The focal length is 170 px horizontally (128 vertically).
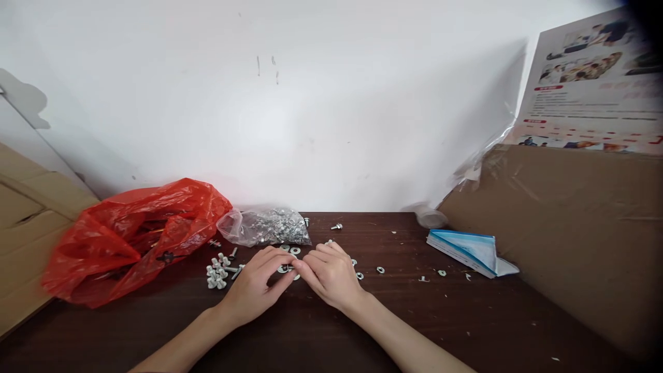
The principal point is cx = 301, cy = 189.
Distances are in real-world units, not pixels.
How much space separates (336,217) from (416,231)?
213 mm

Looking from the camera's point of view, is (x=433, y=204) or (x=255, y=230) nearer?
(x=255, y=230)

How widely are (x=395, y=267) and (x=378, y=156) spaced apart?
0.311 meters

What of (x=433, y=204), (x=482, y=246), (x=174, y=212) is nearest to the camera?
(x=482, y=246)

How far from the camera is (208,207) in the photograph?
1.045 feet

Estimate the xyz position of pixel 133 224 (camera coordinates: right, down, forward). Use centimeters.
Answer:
(-34.1, 9.5, 33.8)

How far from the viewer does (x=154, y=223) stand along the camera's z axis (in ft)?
1.384

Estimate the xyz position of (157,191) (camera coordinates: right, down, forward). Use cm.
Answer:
(-27.9, 0.6, 32.2)

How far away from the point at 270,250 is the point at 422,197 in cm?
48.0

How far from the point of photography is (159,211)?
0.444 metres

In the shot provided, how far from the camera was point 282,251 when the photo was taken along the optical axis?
25.2 centimetres

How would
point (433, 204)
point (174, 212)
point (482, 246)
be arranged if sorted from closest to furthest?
point (482, 246) < point (174, 212) < point (433, 204)

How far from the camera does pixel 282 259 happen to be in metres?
0.233

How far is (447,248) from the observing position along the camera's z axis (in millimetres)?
363

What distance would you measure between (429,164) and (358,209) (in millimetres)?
231

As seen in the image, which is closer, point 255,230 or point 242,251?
point 242,251

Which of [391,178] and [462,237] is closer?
[462,237]

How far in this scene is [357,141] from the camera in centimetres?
36.2

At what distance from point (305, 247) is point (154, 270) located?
263 millimetres

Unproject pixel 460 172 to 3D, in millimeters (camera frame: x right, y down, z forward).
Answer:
(414, -58, 438)

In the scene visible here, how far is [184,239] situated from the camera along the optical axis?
11.57 inches

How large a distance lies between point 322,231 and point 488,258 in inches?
12.88

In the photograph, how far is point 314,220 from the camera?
45.6 centimetres
